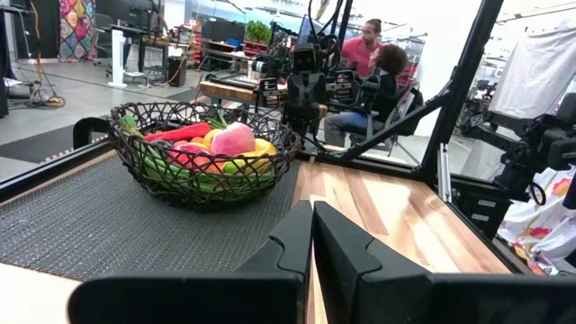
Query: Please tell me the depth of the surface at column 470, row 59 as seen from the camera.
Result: 26.0 inches.
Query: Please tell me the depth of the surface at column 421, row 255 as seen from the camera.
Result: 17.4 inches.
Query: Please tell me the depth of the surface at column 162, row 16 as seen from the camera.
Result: 201.2 inches.
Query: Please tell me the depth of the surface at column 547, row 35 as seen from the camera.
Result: 97.0 inches.
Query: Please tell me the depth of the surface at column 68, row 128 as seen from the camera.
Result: 112.1 inches.
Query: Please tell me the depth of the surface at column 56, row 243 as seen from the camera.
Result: 12.5 inches.
